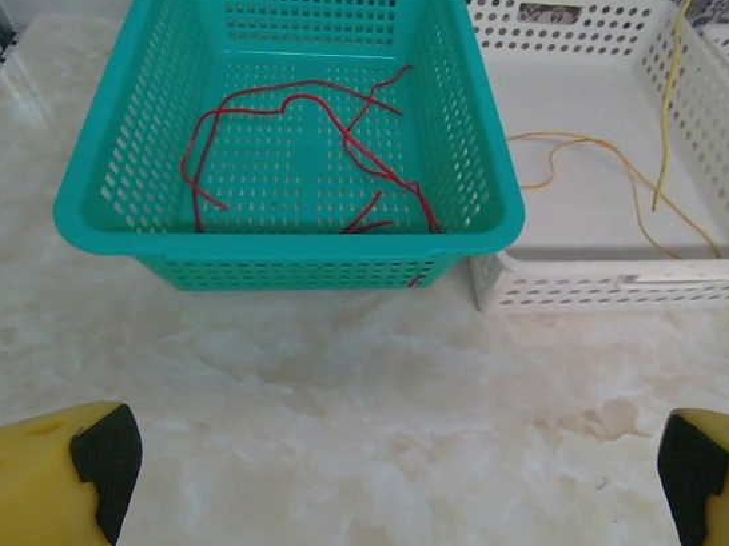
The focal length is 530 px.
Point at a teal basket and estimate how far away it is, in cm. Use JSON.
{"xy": [235, 12], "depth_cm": 50.8}
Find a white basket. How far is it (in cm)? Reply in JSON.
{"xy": [585, 72], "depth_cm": 57.6}
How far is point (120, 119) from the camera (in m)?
0.335
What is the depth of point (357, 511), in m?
0.302
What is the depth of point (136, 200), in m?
0.344
